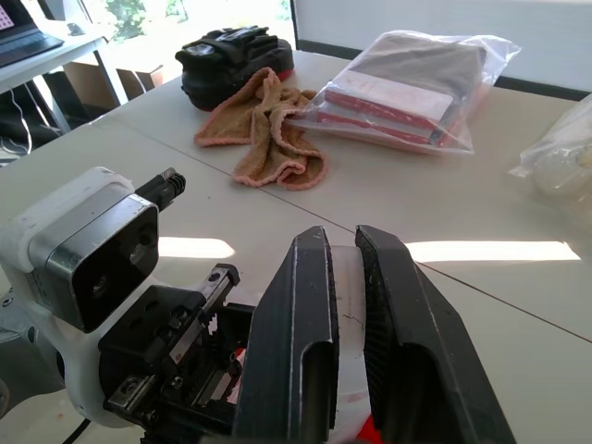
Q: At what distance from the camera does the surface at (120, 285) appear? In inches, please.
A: 4.9 inches.
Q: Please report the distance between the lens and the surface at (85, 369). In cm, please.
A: 14.0 centimetres.
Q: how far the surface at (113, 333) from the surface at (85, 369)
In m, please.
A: 0.017 metres.
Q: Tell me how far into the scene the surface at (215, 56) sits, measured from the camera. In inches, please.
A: 24.3 inches.
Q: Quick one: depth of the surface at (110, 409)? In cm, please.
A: 14.2 centimetres.
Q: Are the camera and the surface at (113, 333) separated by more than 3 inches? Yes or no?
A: Yes.
